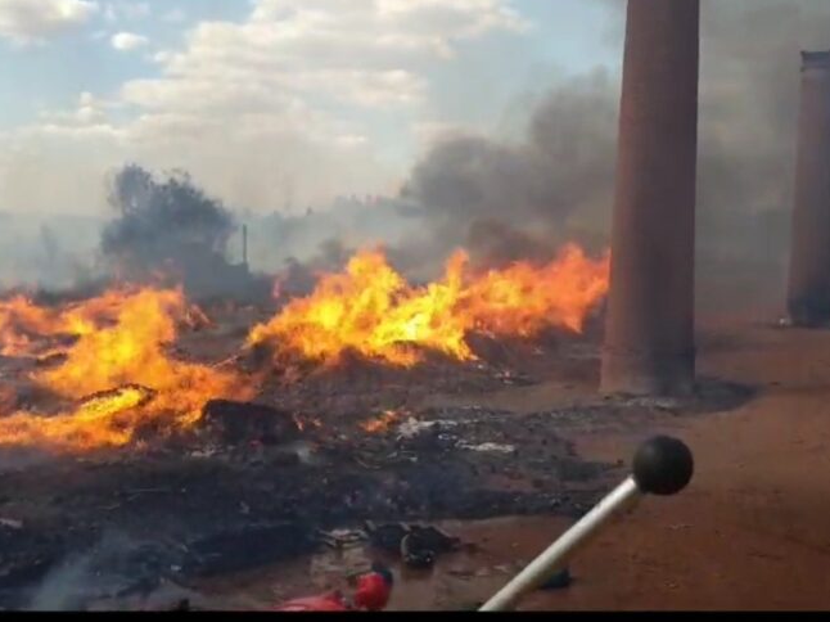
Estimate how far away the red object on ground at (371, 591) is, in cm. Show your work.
Opposite edges: (353, 591), (391, 591)
Real size ≈ 18.6 cm
Apparent size = 391 - 353 = 38 px
Focal length ≈ 940 px
Depth = focal length * real size / apparent size = 940 * 18.6 / 38 = 460.1 cm
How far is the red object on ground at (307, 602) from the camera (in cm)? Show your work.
Opposite edges: (274, 608), (350, 607)
Real size ≈ 35.0 cm
Apparent size = sqrt((350 - 274)^2 + (608 - 607)^2) = 76 px
Depth = focal length * real size / apparent size = 940 * 35.0 / 76 = 432.9 cm
